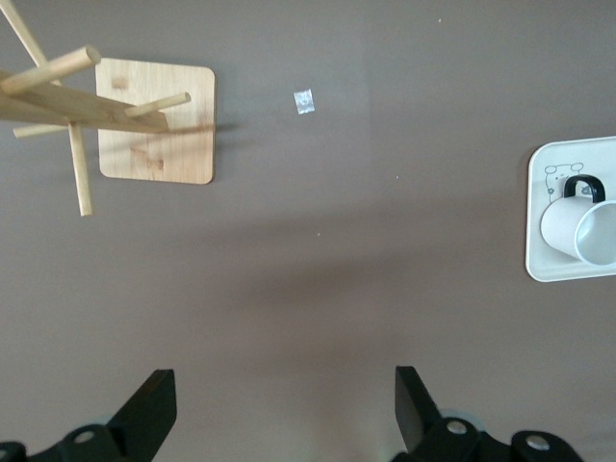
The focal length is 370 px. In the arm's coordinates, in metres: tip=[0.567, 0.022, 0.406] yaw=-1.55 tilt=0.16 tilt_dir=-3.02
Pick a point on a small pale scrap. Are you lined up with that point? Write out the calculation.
Small pale scrap: at (304, 103)
Going straight down, the gripper lands at: (299, 210)
Error right in the picture ~ 0.012 m
Error up in the picture ~ 0.154 m
Picture right, in the arm's axes = (cos(yaw), sin(yaw)) = (cos(-1.55), sin(-1.55)) = (0.021, -1.000)
Picture up, in the arm's axes = (-sin(yaw), cos(yaw)) = (1.000, 0.021)
Move = error right * picture right + error up * picture up = 0.012 * (0.021, -1.000) + 0.154 * (1.000, 0.021) = (0.154, -0.009) m
Target = tip + move = (0.567, 0.022) + (0.154, -0.009) = (0.721, 0.013) m
Distance to move = sqrt(0.154**2 + (-0.009)**2) = 0.154 m
Lined up (within 0.02 m)? 0.154 >= 0.02, so no
